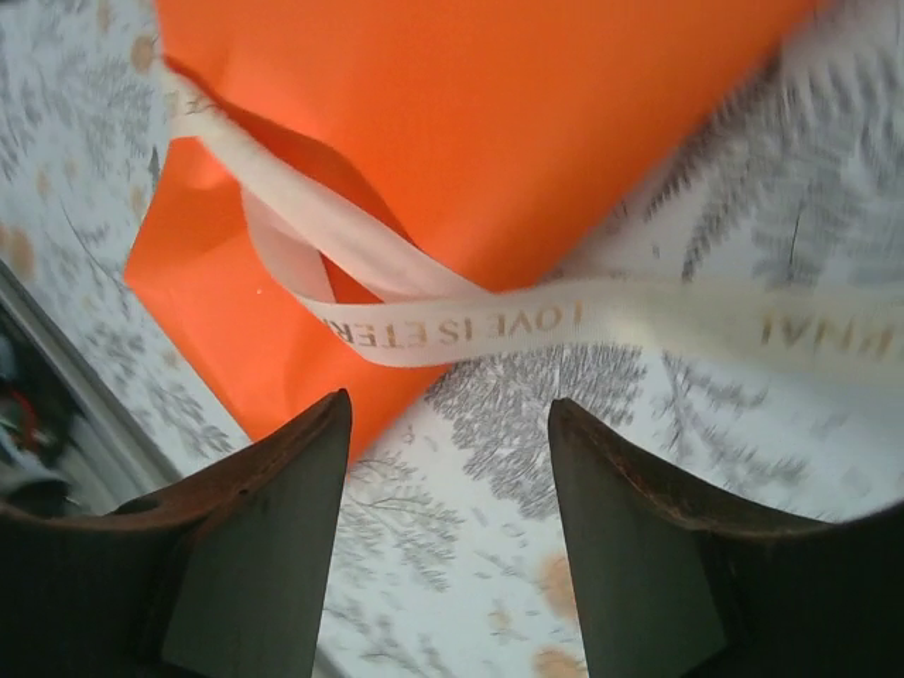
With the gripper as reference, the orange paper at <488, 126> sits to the right.
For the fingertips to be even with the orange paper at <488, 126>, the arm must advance 6.7 centimeters.
